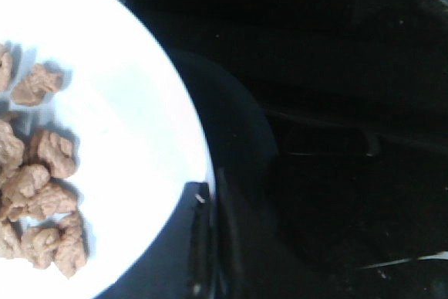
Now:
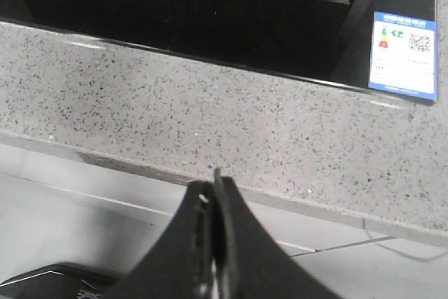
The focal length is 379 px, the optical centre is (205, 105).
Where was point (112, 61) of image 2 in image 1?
out of view
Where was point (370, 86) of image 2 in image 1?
out of view
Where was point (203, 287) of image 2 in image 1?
on the gripper
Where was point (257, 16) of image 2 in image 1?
out of view
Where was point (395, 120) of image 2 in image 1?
out of view
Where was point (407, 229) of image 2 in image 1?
out of view
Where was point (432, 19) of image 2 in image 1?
out of view
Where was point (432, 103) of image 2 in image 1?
out of view
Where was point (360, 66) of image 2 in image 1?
out of view
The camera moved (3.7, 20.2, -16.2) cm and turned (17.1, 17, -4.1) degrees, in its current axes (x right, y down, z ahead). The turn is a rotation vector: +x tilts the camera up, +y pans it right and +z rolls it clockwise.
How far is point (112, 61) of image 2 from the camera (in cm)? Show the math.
Same point in image 1: out of view, so can't triangulate
Depth ≈ 28.5 cm
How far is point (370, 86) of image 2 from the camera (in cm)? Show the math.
Same point in image 1: out of view, so can't triangulate
Depth ≈ 26.7 cm
